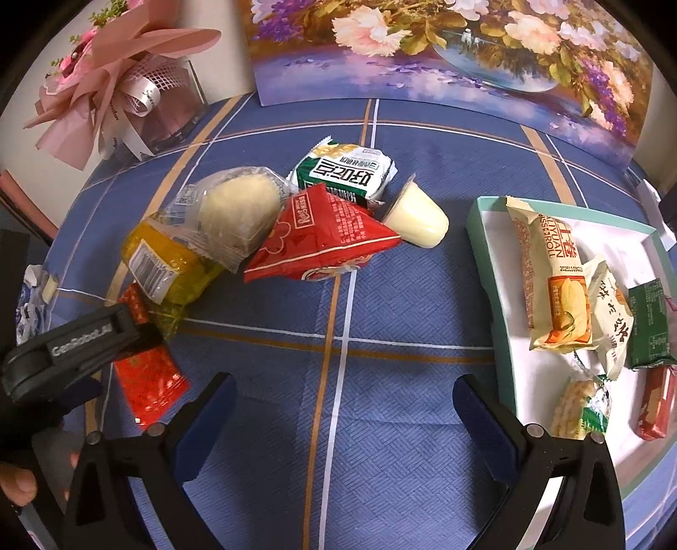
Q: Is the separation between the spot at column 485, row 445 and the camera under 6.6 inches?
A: Yes.
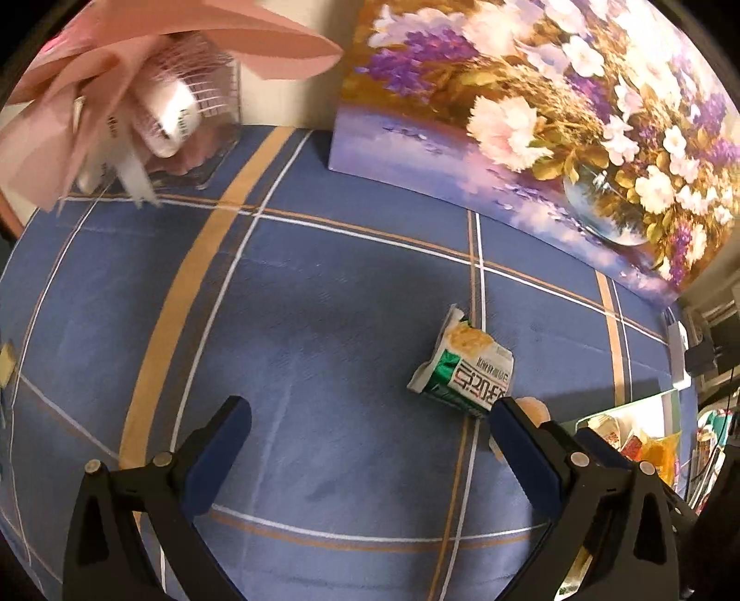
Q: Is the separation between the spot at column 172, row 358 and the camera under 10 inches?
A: Yes.
